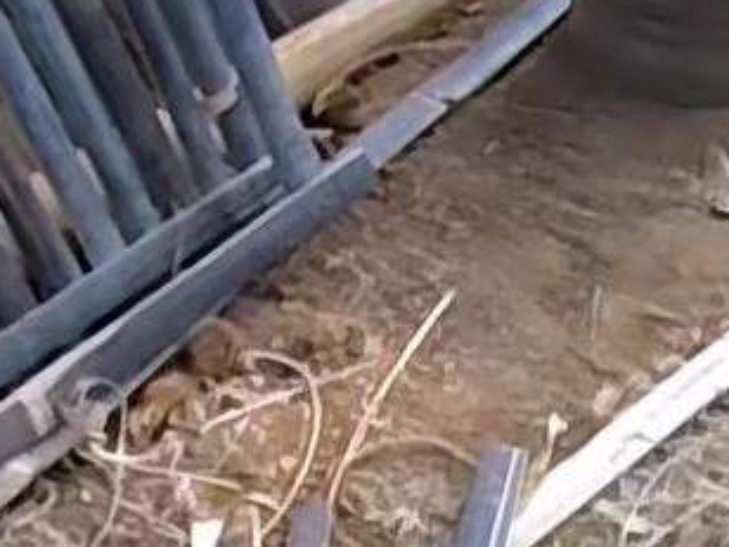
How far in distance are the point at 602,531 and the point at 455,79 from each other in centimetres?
54.2

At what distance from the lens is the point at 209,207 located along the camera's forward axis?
1226 mm

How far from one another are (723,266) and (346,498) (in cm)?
38.2

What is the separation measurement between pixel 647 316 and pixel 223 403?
13.18 inches

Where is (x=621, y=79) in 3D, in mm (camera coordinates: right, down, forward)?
(239, -182, 1375)

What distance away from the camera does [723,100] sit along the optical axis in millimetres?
1344

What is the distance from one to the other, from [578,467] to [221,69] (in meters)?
0.448

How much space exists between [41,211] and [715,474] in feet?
1.751

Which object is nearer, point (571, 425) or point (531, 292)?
point (571, 425)

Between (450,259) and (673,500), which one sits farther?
(450,259)

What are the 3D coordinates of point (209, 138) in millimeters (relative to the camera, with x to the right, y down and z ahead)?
(-125, -110, 1242)

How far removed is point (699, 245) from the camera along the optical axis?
1220 millimetres

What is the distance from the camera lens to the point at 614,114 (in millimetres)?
1349

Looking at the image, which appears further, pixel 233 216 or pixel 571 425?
pixel 233 216

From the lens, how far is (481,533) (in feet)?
3.162

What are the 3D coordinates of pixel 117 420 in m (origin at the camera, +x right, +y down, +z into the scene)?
(-0.177, 0.106, 1.106)

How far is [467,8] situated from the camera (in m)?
1.516

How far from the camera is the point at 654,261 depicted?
1212 millimetres

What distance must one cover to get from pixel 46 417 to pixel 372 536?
0.245 metres

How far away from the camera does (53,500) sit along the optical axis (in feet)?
3.487

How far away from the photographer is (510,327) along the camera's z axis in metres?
1.156
